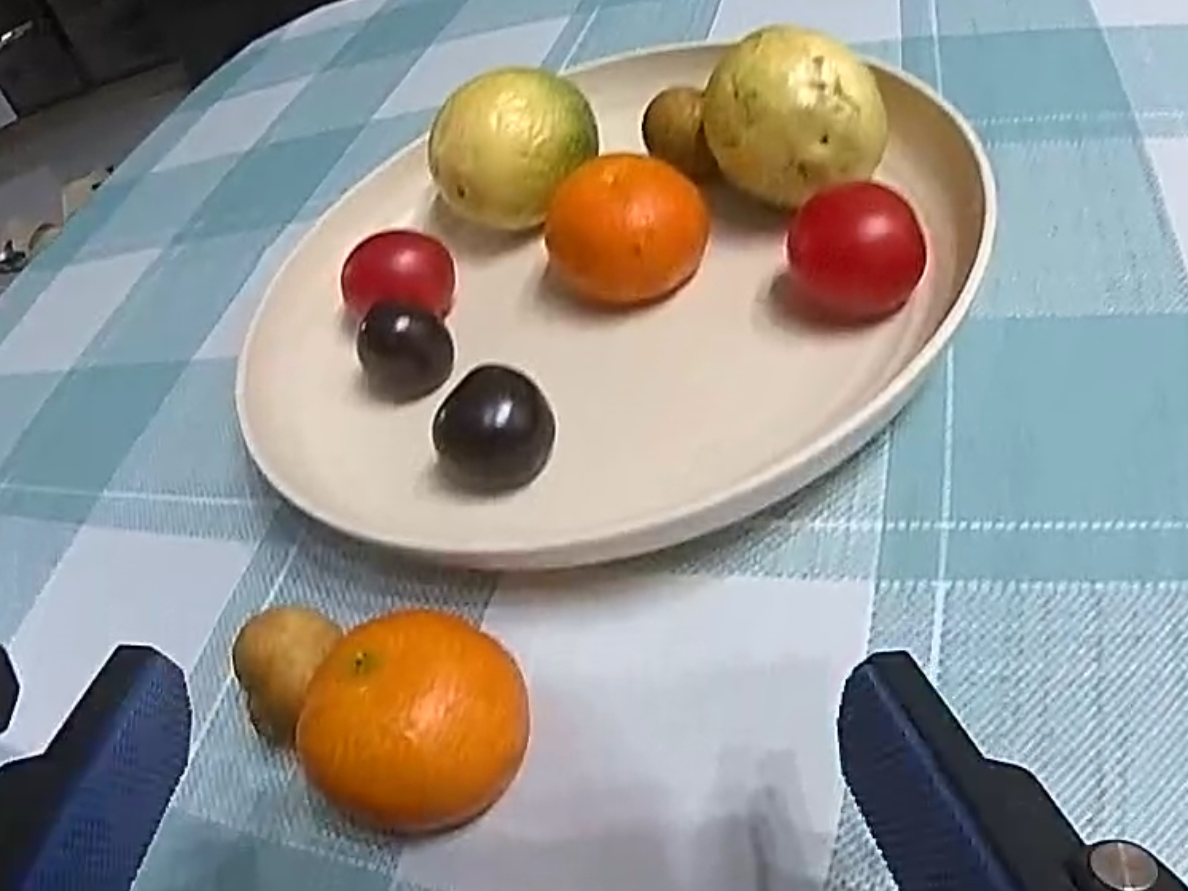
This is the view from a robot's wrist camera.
Imagine someone sliding the plate at (711, 404) over to the fruit at (419, 713). Right or left, in the image?
left
What vertical direction in the picture is the plate at (711, 404) from the fruit at (419, 713), up or down?
up
Please say whether the fruit at (419, 713) is too wide for gripper fingers that open to 1.8 cm. Answer yes or no.
yes
